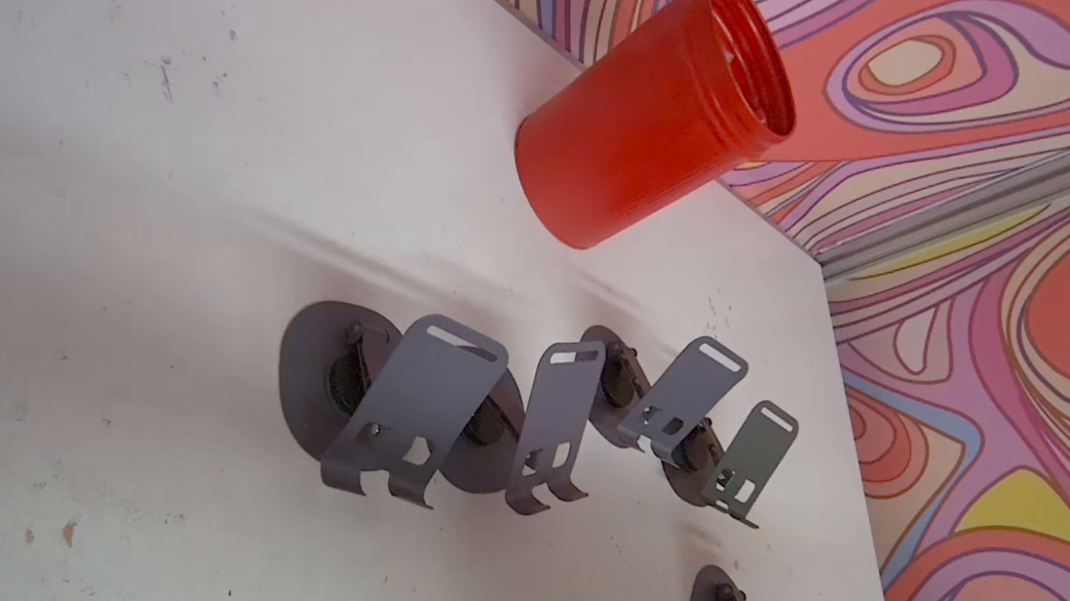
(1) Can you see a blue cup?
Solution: Nope.
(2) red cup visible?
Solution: Yep.
